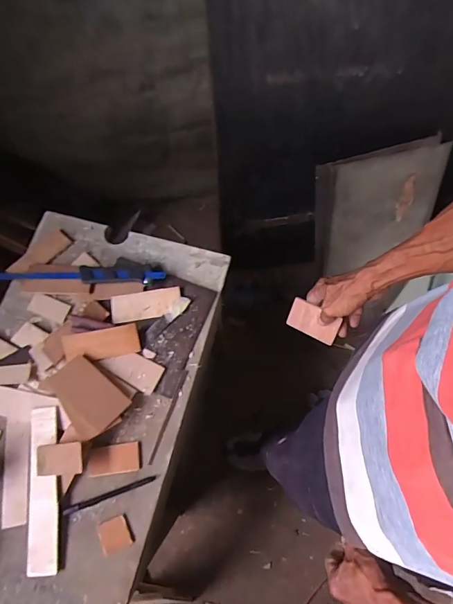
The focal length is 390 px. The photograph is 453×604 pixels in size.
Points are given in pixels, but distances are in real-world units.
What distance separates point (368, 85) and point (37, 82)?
2.266 feet

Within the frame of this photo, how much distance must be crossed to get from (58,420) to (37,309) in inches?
7.24

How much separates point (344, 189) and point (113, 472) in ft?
2.243

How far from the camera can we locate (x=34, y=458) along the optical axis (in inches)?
21.66

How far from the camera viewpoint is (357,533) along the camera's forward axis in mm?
388

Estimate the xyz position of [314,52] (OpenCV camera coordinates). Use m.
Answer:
(0.136, -0.385, 0.599)

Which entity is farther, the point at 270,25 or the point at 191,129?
the point at 191,129

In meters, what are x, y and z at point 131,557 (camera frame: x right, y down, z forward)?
(-0.127, 0.343, 0.522)

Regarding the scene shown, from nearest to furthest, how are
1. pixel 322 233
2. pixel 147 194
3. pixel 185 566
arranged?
pixel 322 233
pixel 185 566
pixel 147 194

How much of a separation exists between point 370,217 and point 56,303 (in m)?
0.682

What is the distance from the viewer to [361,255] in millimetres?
946

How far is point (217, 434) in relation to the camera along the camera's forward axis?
1.080m

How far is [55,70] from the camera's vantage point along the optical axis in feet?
2.688

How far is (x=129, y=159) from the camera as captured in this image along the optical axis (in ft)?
3.603

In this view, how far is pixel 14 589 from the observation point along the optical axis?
1.671 ft

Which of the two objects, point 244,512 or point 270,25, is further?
point 244,512

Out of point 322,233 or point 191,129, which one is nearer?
point 322,233

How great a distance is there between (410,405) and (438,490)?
0.061 metres

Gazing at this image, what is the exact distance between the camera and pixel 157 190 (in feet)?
4.018

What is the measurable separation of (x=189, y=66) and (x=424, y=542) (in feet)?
3.022

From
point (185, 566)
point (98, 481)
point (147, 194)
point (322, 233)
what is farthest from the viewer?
point (147, 194)

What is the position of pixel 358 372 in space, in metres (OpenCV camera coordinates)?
(0.141, 0.076, 0.415)

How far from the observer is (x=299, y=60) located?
23.80 inches
